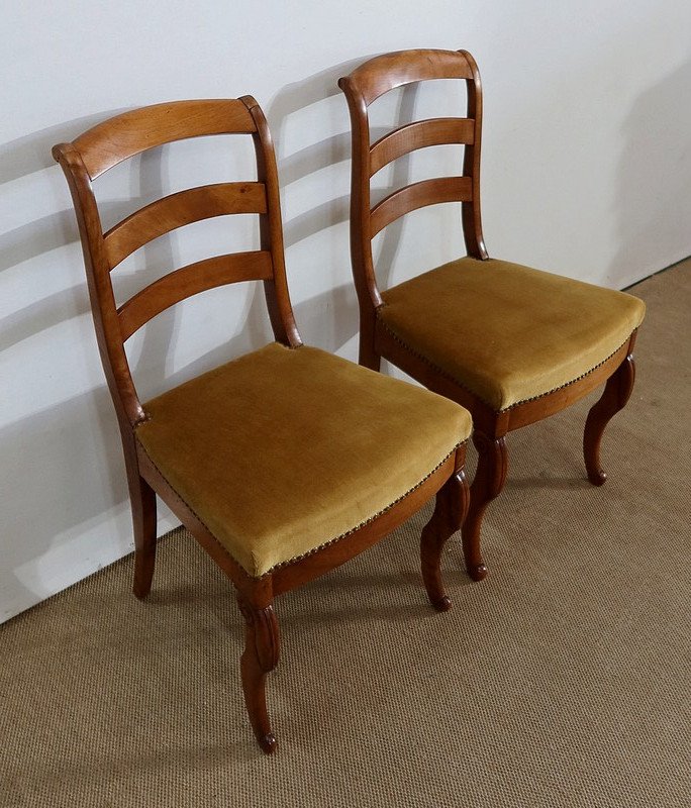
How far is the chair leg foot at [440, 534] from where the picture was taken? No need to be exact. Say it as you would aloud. six feet
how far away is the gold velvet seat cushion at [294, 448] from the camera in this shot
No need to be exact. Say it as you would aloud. five feet
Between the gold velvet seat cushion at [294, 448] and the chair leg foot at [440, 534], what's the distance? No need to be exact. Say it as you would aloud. one foot
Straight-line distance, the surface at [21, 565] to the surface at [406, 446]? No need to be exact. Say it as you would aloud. two feet
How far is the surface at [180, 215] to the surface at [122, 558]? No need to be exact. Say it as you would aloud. two feet
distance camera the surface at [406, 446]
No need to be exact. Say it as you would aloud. five feet
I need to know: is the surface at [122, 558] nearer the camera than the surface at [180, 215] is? no
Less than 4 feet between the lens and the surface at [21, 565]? no
